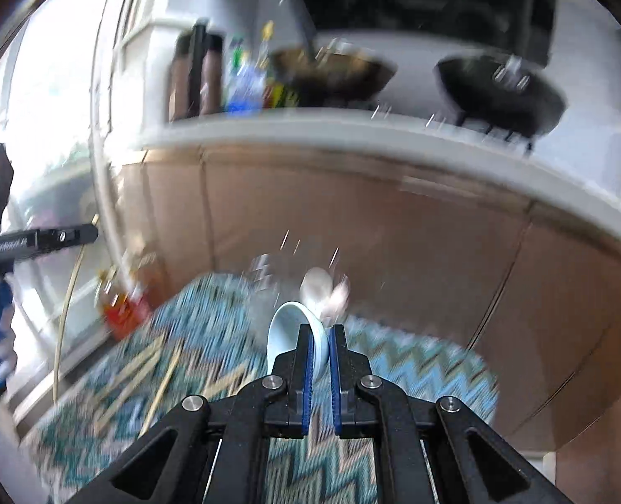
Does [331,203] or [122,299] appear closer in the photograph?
[331,203]

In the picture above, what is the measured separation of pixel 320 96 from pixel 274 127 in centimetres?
28.1

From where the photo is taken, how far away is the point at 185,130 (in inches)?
17.06

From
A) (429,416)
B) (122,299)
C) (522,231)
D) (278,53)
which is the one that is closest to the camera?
(429,416)

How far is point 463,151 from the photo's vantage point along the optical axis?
0.254 metres

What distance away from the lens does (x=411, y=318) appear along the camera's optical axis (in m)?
0.397

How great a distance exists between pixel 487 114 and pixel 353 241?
39.6cm

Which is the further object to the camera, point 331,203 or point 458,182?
point 331,203

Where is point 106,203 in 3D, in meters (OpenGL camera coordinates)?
(-0.856, 0.216, -0.811)

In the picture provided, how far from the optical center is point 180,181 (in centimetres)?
50.8

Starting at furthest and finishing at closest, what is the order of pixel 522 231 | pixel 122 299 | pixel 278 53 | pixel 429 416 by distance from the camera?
pixel 122 299
pixel 278 53
pixel 522 231
pixel 429 416

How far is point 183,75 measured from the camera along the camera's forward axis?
44.3 cm

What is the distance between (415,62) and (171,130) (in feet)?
2.533

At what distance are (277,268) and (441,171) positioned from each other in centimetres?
26.1

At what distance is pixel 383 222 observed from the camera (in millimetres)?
351

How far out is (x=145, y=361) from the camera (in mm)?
334

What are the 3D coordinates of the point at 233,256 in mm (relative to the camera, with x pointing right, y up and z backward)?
(-162, -9, -526)

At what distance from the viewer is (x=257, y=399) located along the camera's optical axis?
0.214 ft

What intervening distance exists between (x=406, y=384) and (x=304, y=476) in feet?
0.635

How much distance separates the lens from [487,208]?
273mm

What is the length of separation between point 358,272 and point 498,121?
0.433 meters

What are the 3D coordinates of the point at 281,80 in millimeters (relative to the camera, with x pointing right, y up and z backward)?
(-74, 427, -531)

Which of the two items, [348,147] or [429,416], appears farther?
[348,147]
